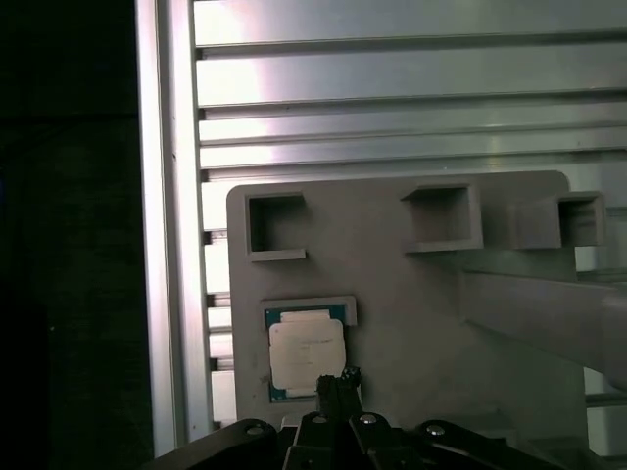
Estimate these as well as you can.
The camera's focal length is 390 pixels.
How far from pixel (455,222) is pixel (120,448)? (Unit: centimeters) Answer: 119.3 cm
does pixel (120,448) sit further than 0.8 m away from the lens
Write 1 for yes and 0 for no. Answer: 1
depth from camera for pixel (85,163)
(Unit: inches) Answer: 42.9 in
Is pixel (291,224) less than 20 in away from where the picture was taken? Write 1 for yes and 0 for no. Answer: 1
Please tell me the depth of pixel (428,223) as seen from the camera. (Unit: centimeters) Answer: 24.2 cm
